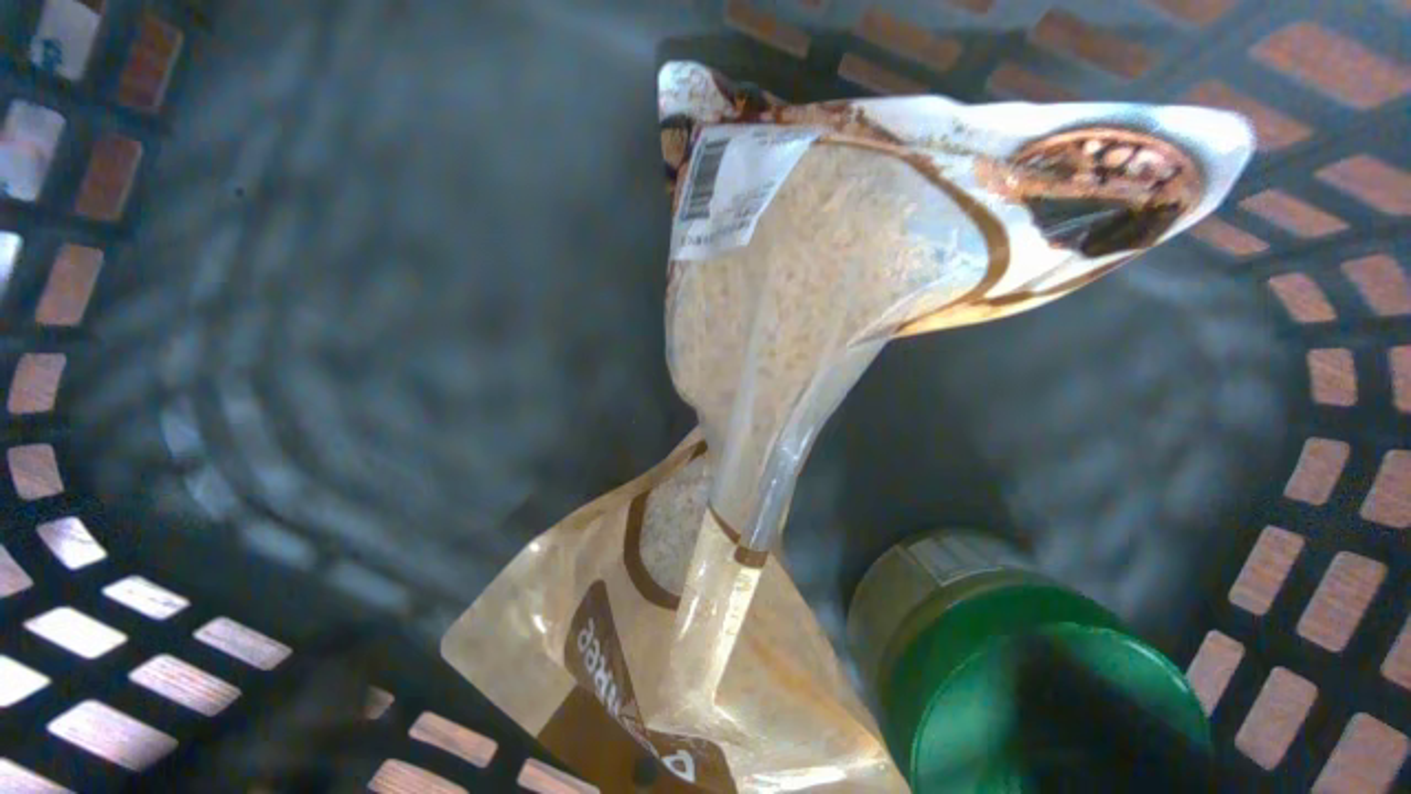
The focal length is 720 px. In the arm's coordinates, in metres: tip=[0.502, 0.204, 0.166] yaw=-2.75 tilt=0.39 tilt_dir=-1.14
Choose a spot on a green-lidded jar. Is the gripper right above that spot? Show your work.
Green-lidded jar: at (953, 598)
Going straight down, the gripper lands at: (708, 481)
Offset right in the picture ≈ 0.061 m
Offset up in the picture ≈ -0.018 m
Picture right, in the arm's axes = (cos(yaw), sin(yaw)) = (cos(-2.75), sin(-2.75)) = (-0.924, -0.382)
Picture up, in the arm's axes = (-sin(yaw), cos(yaw)) = (0.382, -0.924)
Move = offset right * picture right + offset up * picture up = 0.061 * (-0.924, -0.382) + (-0.018) * (0.382, -0.924) = (-0.063, -0.007) m
Target = tip + move = (0.502, 0.204) + (-0.063, -0.007) = (0.439, 0.197) m
Distance to move = sqrt((-0.063)^2 + (-0.007)^2) = 0.063 m
Lined up (within 0.02 m)? 0.063 >= 0.02, so no
